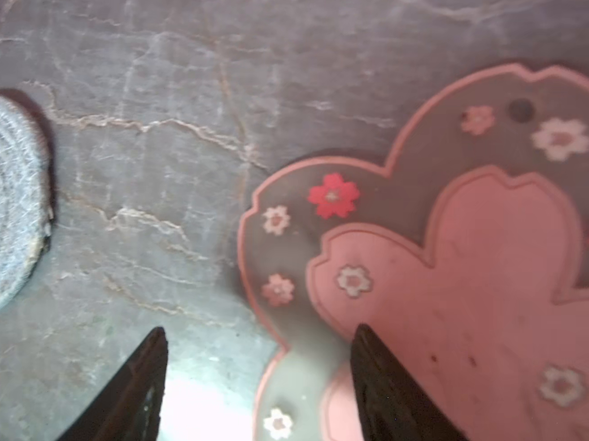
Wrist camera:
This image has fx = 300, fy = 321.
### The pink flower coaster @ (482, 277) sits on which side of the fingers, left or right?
Right

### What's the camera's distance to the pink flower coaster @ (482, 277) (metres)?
0.089 meters

